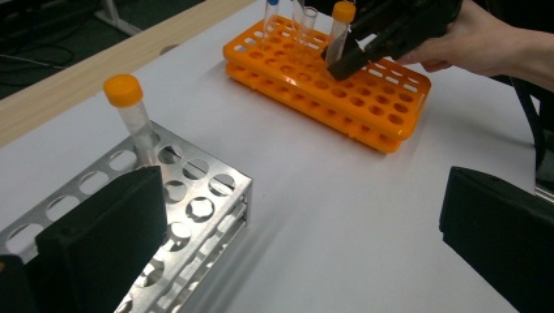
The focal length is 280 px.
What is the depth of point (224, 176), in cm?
20.8
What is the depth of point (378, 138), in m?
0.319
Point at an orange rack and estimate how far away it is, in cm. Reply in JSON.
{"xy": [367, 106], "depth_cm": 31.0}
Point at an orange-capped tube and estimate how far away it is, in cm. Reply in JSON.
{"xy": [122, 85], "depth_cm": 17.4}
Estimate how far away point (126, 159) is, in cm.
21.0
